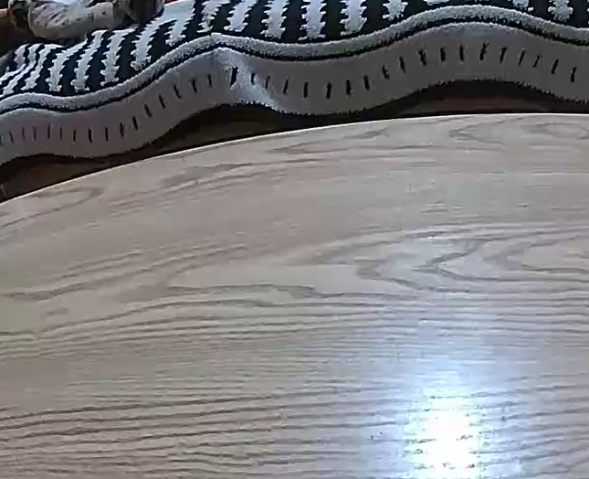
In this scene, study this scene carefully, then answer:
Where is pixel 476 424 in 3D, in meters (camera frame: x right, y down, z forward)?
(0.076, 0.077, 0.217)

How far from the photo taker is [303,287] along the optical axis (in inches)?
12.51

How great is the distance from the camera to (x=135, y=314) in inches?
13.30

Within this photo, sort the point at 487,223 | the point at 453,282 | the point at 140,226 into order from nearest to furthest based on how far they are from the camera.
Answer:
the point at 453,282 < the point at 487,223 < the point at 140,226

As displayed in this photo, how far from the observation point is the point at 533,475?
0.191 meters

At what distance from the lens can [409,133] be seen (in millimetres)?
452

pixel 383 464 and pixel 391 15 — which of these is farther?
pixel 391 15

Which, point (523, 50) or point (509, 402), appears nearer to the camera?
point (509, 402)

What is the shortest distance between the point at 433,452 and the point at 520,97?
76.5 cm

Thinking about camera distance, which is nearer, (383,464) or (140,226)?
(383,464)

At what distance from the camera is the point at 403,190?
14.97 inches

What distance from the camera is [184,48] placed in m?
0.905

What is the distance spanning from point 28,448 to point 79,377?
52mm

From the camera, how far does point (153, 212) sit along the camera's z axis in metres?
0.440

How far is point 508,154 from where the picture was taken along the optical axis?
1.299ft

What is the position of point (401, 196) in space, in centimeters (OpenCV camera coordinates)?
(7.1, -2.9, 37.4)

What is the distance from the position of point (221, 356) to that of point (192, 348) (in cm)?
2.1

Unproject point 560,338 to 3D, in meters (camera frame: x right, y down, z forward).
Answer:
(0.127, 0.044, 0.245)

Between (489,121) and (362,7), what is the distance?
19.34 inches

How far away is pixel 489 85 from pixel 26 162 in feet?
2.820

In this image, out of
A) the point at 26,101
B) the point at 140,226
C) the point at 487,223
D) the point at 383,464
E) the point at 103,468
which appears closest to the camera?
the point at 383,464

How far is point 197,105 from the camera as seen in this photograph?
3.052 ft

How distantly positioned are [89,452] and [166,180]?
27.3 cm
